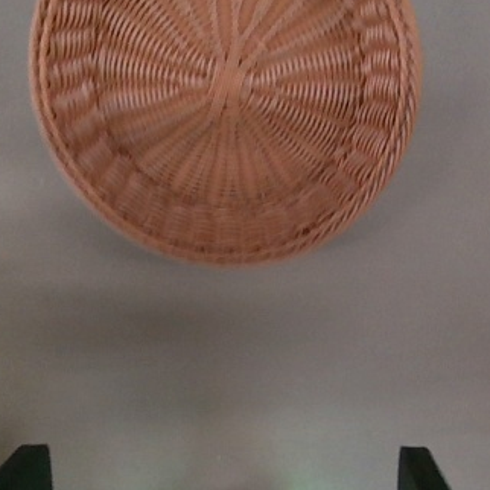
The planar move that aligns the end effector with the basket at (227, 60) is 1 in left and 6 in up.
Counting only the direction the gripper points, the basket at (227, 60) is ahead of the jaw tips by 14 in.
